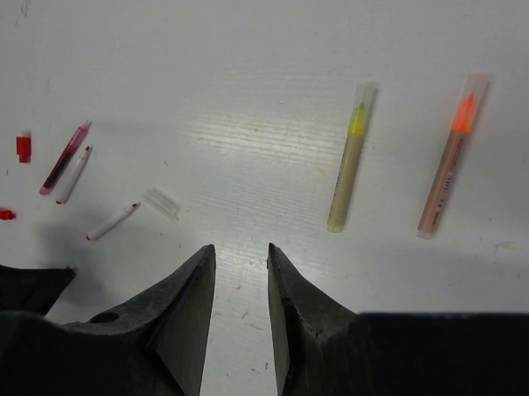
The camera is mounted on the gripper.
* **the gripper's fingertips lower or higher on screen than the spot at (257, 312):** higher
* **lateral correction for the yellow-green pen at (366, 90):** right
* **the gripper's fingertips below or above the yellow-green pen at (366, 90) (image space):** below
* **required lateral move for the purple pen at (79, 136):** left
